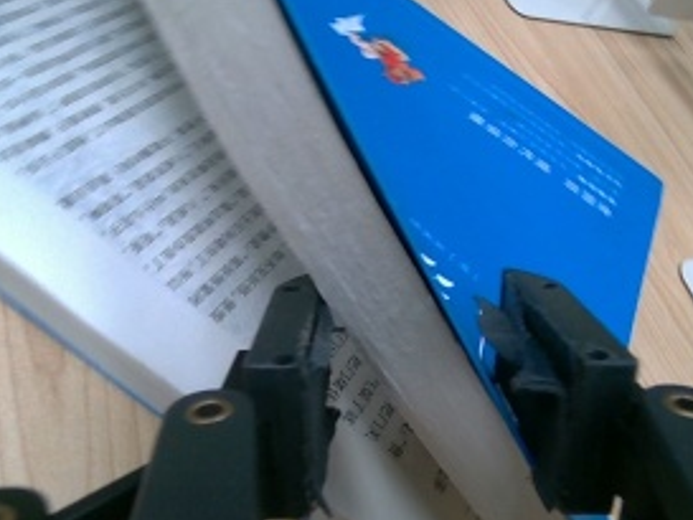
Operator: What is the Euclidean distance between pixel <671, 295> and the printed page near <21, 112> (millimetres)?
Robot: The distance is about 232 millimetres.
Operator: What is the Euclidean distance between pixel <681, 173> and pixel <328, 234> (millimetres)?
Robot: The distance is about 237 millimetres.
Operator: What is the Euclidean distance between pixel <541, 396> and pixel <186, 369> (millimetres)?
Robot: The distance is about 87 millimetres.
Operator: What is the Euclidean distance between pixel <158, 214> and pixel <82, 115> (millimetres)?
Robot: The distance is about 38 millimetres.
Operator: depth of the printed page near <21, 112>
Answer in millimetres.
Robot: 152 millimetres from the camera.
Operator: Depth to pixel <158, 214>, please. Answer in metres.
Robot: Estimated at 0.15 metres.
